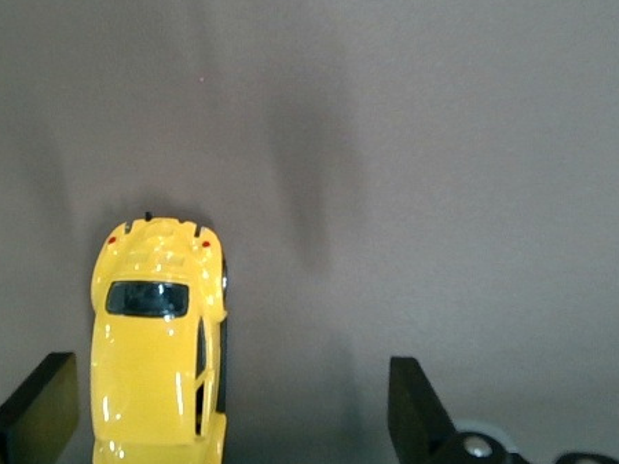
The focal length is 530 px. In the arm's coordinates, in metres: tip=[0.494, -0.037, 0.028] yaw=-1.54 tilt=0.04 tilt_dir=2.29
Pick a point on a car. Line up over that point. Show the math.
Car: pixel (157, 358)
Going straight down, the gripper lands at: (245, 320)
Gap right in the picture: about -0.025 m
Gap up in the picture: about 0.002 m
Picture right, in the arm's axes = (cos(yaw), sin(yaw)) = (cos(-1.54), sin(-1.54)) = (0.031, -1.000)
Picture up, in the arm's axes = (-sin(yaw), cos(yaw)) = (1.000, 0.031)
Move = gap right * picture right + gap up * picture up = -0.025 * (0.031, -1.000) + 0.002 * (1.000, 0.031) = (0.001, 0.025) m
Target = tip + move = (0.494, -0.037) + (0.001, 0.025) = (0.495, -0.012) m
Distance to move = sqrt(0.001^2 + 0.025^2) = 0.025 m
Lined up to begin with (within 0.02 m)? 0.025 >= 0.02, so no
